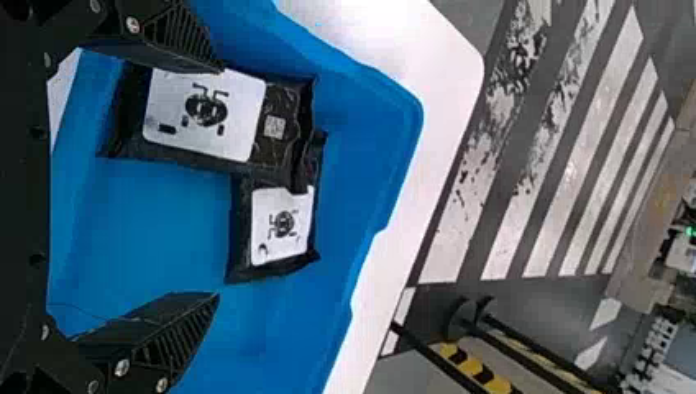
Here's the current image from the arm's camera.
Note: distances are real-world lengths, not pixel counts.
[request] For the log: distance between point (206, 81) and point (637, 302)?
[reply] About 7.2 m.
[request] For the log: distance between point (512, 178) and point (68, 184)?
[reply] About 2.4 m.
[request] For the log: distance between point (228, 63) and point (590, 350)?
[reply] About 7.7 m.
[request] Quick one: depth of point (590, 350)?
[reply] About 6.1 m.
